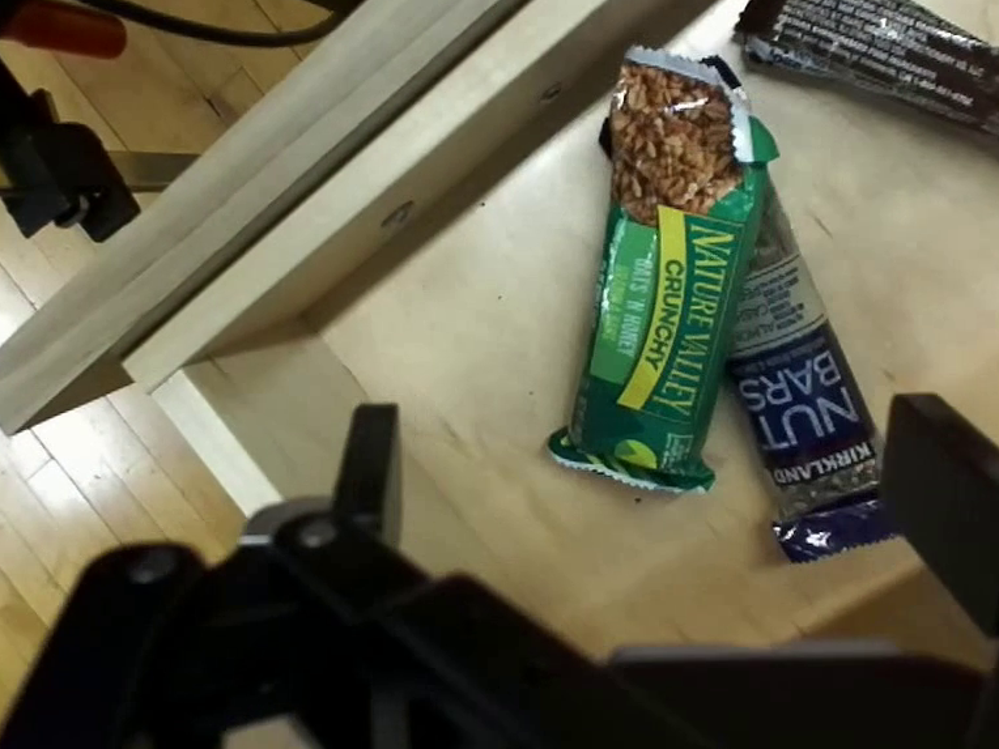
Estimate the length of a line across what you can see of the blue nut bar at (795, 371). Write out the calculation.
Real size ≈ 3.6 cm
Edges: (732, 391), (845, 356)
Apparent size = √((845 − 732)² + (391 − 356)²) = 118 px
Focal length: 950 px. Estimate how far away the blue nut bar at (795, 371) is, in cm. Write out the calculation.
Depth = focal length × real size ÷ apparent size = 950 × 3.6 ÷ 118 = 29.0 cm
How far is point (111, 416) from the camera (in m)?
1.196
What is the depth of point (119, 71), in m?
1.106
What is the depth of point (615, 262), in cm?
28.8
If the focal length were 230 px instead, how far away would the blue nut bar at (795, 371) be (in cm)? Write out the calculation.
Depth = focal length × real size ÷ apparent size = 230 × 3.6 ÷ 118 = 7.0 cm
